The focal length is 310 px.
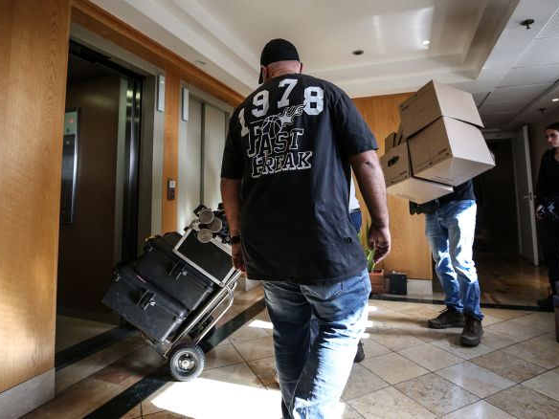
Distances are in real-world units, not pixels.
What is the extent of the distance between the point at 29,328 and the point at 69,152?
1.99 metres

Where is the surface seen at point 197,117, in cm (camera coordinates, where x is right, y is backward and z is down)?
(-96, -362, -109)

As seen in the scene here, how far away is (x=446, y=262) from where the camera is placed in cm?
232

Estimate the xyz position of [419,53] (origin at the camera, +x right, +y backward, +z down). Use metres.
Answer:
(1.58, -3.41, -1.76)

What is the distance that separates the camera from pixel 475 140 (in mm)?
1818

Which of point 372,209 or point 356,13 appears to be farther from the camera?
point 356,13

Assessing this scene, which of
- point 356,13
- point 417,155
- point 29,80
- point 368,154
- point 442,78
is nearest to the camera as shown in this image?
point 368,154

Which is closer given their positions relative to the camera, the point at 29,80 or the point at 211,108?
the point at 29,80

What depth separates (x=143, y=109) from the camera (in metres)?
2.79

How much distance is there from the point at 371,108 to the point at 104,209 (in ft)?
11.1

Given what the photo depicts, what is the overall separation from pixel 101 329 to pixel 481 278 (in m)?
4.52

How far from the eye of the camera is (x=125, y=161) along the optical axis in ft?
8.97

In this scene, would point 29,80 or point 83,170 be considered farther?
point 83,170

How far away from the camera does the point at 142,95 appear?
2812mm

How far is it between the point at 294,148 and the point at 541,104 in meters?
5.12

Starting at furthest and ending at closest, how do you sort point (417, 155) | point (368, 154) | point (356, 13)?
point (356, 13), point (417, 155), point (368, 154)

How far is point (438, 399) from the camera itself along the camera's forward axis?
4.84 ft

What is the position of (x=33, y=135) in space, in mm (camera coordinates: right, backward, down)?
(-1236, -1560, -373)

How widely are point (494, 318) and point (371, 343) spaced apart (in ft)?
4.14

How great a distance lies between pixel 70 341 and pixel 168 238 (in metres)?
1.34

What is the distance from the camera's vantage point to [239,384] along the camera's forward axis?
1.68 m

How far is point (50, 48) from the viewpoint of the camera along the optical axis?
1.64 m

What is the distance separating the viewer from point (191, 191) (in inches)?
137
